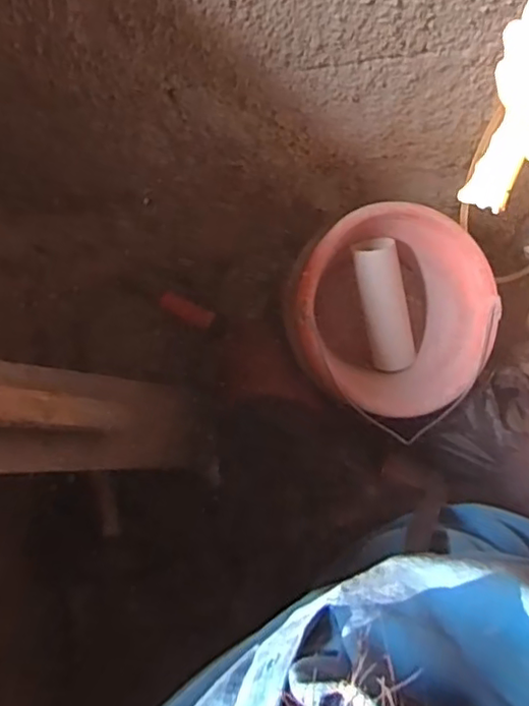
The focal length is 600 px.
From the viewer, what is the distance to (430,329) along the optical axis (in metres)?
0.83

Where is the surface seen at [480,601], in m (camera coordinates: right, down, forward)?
(0.094, 0.101, 0.278)

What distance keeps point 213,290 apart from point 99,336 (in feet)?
0.62

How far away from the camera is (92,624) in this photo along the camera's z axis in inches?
33.75

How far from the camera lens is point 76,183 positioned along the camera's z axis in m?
0.89

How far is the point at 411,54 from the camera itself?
0.59m

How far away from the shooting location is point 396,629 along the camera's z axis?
0.903ft

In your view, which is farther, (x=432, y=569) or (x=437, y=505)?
(x=437, y=505)

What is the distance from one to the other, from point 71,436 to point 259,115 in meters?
0.42

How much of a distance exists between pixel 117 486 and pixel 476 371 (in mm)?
493

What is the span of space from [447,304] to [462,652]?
1.929 feet

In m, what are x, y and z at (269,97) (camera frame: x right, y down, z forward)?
(0.005, -0.298, 0.648)

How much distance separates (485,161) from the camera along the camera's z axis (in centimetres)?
35.4

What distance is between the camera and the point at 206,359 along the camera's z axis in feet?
3.08

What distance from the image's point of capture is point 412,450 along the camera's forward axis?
2.893ft

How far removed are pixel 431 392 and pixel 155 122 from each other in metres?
0.46

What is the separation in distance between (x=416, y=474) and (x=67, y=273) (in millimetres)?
595

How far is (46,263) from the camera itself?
943 millimetres

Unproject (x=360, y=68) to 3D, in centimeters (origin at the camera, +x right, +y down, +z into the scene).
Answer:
(10.7, -31.8, 60.7)
